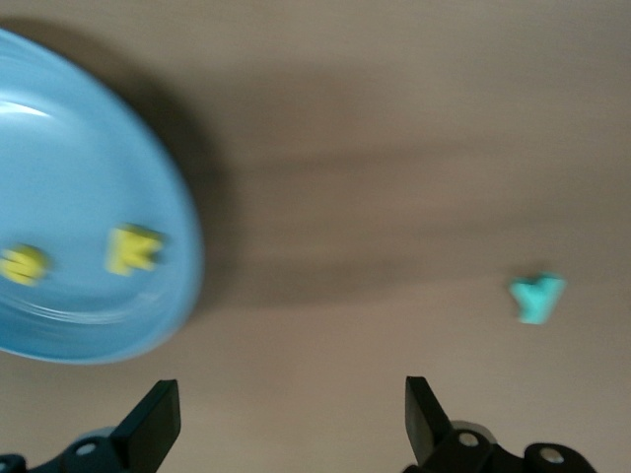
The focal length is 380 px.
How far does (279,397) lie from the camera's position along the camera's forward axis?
29.4 centimetres

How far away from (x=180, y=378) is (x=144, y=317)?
7.4 centimetres

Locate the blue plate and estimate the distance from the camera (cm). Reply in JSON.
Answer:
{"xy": [90, 159], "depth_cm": 20.1}

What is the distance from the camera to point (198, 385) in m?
0.292

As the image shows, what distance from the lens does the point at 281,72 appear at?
0.593 feet

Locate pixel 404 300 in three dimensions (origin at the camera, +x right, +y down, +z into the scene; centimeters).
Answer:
(5.5, 3.8, 24.2)

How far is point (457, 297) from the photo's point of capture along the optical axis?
0.785 feet

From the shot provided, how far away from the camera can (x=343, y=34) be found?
17.2cm

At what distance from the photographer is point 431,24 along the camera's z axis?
16.8cm

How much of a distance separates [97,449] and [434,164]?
0.182 m

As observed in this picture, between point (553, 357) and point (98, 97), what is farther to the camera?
point (553, 357)

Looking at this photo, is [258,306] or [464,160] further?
[258,306]

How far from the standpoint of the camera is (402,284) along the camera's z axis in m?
0.236

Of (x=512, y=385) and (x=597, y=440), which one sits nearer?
(x=512, y=385)

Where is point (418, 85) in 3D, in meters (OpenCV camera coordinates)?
(0.047, -0.074, 0.181)

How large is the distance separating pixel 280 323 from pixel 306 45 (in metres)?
0.168

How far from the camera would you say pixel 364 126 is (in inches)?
7.54

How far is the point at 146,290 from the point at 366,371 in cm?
15.9
